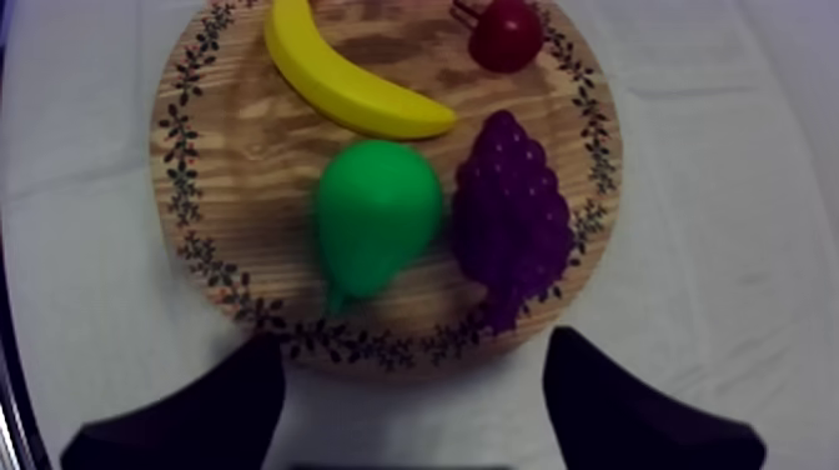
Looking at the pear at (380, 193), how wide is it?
6.2 centimeters
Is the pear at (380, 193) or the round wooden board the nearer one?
the pear
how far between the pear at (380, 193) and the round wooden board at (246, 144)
9.7 centimeters
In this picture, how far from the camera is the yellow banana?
25.2 centimeters
